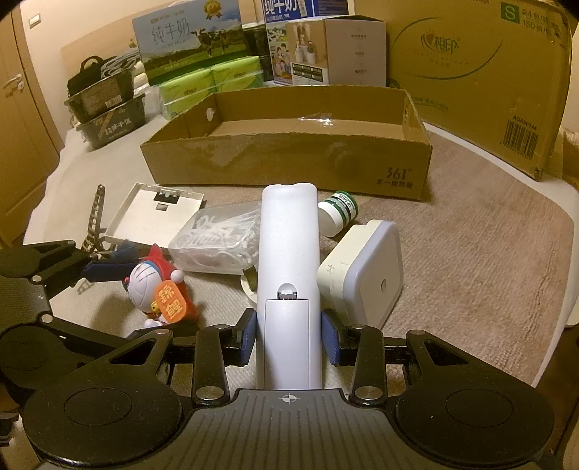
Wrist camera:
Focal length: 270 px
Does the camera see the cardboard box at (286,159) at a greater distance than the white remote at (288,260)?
Yes.
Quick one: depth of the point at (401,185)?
24.6 cm.
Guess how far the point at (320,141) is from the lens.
23.3 cm.
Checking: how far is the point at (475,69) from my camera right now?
25.5 cm.
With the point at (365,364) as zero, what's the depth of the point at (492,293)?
10.1 cm.
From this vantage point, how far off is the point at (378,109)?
37.1 cm.
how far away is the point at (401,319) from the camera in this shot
17.4 cm.
